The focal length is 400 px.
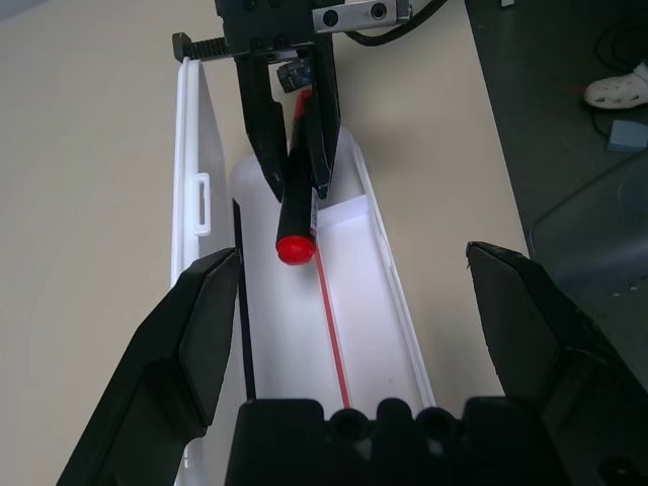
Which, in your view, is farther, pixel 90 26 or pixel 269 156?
pixel 90 26

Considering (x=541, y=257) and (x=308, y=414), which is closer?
(x=308, y=414)

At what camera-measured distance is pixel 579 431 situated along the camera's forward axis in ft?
0.23

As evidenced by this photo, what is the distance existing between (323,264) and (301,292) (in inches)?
0.80

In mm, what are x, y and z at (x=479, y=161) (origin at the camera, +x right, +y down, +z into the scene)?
(94, -50, 235)

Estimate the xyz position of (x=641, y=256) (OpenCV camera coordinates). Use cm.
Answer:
(26.4, 1.0, 32.4)

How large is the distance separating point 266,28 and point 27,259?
0.897ft

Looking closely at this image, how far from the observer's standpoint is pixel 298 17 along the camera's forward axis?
193 mm

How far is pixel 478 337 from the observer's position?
0.19 meters

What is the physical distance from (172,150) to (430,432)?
0.33m

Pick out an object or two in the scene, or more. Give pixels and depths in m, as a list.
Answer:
- lid [191, 183]: 0.179 m

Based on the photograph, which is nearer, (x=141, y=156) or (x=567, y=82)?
(x=141, y=156)

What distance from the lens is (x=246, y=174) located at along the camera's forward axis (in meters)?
0.29

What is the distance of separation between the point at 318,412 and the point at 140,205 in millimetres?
292

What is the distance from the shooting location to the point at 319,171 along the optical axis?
0.22m

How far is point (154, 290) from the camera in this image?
26.4cm

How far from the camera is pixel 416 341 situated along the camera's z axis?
7.64 inches

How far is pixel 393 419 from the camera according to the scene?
0.06 metres
